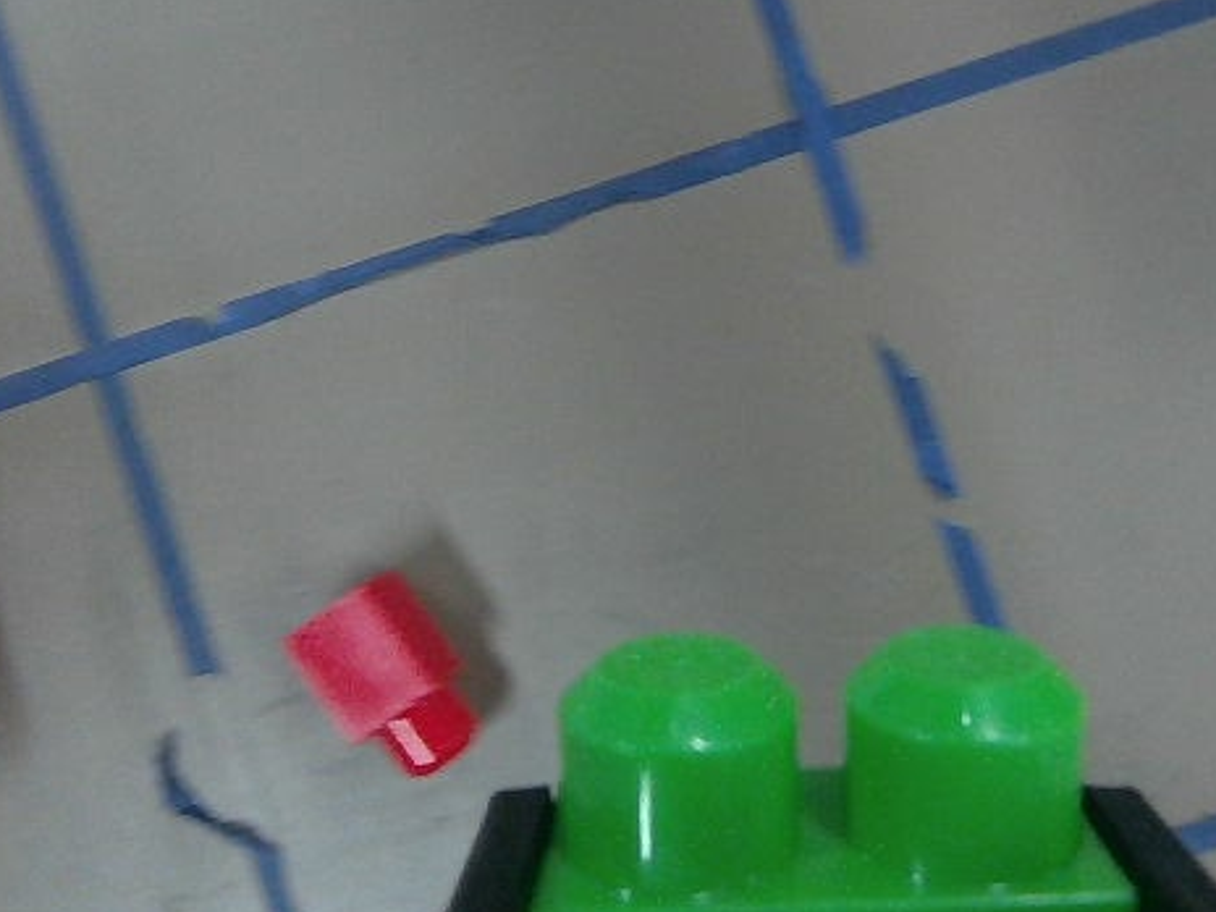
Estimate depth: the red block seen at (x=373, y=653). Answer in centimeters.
approximately 34.9 centimeters
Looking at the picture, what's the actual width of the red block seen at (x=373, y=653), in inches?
approximately 1.5 inches
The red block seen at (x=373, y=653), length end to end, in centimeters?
approximately 5.6 centimeters
